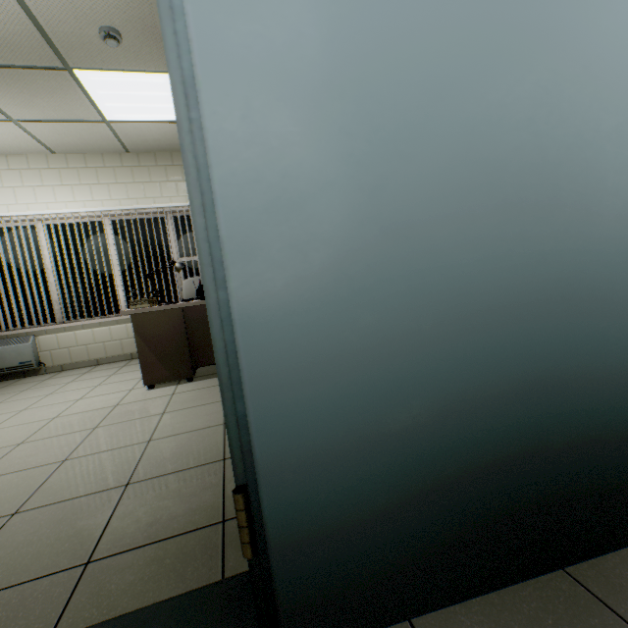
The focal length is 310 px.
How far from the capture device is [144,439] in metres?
2.19

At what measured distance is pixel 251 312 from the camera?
69cm

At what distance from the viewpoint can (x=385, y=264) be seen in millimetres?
737

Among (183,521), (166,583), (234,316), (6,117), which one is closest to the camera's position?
(234,316)

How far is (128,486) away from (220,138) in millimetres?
1799

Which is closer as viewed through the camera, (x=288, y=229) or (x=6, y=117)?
(x=288, y=229)

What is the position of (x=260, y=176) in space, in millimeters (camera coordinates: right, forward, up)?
(-114, 668, 293)

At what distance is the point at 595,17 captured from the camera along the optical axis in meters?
0.78

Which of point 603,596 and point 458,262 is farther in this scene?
point 603,596

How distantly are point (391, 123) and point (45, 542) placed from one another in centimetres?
201

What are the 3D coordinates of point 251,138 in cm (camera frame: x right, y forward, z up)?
(-13, 66, 37)

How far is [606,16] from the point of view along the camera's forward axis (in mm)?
788

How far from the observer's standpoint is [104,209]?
4.88 meters

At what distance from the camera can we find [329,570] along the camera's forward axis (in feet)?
2.56

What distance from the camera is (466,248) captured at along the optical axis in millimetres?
772

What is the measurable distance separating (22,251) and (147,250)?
1.77 metres

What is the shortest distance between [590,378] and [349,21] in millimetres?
1085

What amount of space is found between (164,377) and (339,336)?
3.19 meters

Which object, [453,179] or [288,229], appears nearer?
[288,229]

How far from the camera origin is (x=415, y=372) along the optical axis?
78cm

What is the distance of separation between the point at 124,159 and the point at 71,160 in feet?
2.40

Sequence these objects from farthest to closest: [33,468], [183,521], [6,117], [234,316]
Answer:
[6,117], [33,468], [183,521], [234,316]

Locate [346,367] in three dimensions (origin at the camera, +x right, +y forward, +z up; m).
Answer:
(0.08, 0.74, -0.13)
